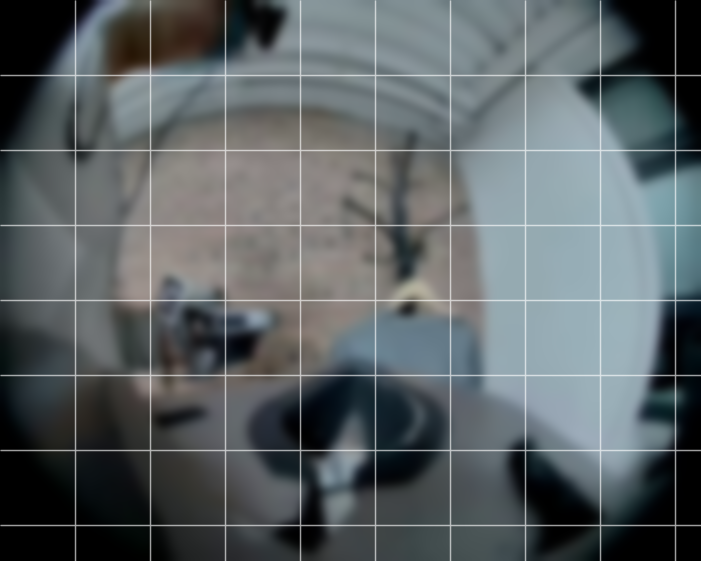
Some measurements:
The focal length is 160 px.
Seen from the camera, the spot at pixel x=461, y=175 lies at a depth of 1183 millimetres.
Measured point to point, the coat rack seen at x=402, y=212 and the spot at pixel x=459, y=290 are 816 millimetres apart.
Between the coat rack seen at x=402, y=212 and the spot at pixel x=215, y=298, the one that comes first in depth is the spot at pixel x=215, y=298.
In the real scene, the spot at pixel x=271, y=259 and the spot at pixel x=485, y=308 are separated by 1502 millimetres, point to point.
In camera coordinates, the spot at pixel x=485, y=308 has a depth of 1084 millimetres.
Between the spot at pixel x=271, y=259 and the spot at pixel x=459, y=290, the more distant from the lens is the spot at pixel x=459, y=290.
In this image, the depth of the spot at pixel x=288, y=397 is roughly 61 millimetres.
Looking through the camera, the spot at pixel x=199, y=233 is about 627 millimetres away.
